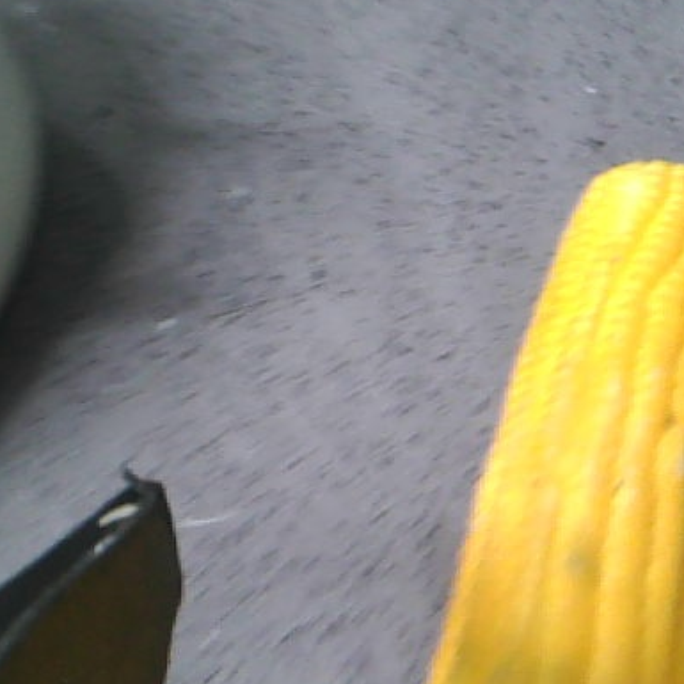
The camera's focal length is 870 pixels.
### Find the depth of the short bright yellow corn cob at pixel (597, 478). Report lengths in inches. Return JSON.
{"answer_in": 6.8}

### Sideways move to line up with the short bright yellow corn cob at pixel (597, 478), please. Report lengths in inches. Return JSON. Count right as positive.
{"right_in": 1.2}

